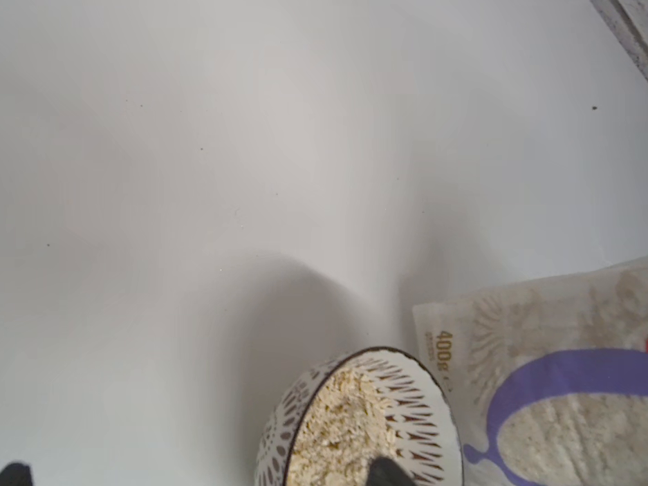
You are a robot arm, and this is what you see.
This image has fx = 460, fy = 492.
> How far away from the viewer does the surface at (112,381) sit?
It's about 7.3 in away.
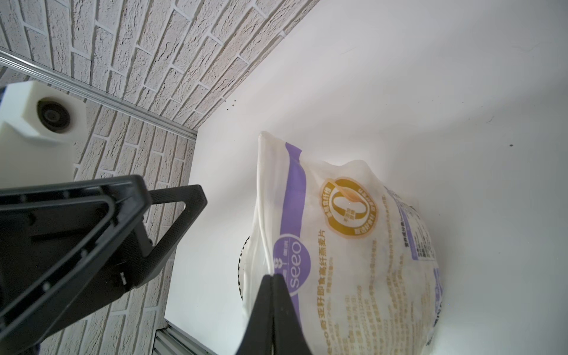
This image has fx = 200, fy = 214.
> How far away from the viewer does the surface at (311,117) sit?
It's about 15.4 in away.
